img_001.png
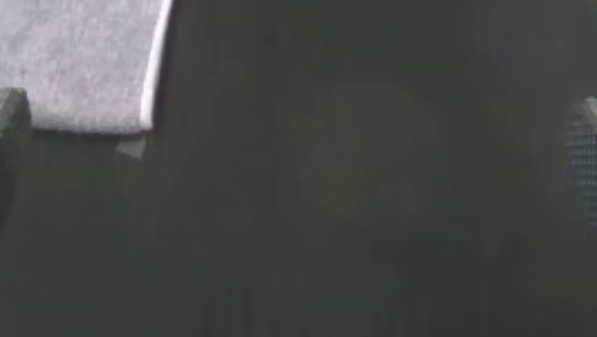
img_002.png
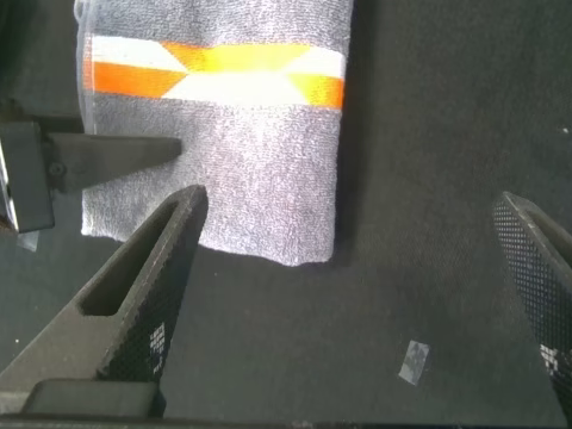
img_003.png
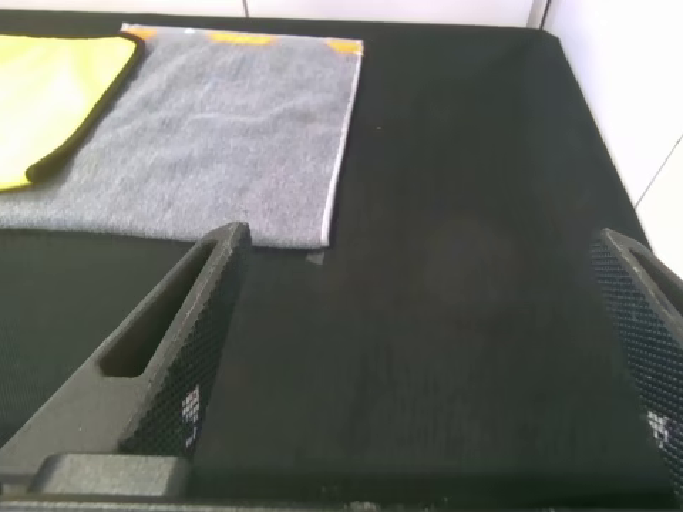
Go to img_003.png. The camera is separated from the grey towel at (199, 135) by 487 mm.
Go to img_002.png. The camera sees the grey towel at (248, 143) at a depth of 230 mm.
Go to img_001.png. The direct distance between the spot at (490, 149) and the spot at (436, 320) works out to 109 mm.
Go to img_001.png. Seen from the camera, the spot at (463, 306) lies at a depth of 342 mm.
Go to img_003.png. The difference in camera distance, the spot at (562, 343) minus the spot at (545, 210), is -84 mm.
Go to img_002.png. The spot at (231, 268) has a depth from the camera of 282 mm.
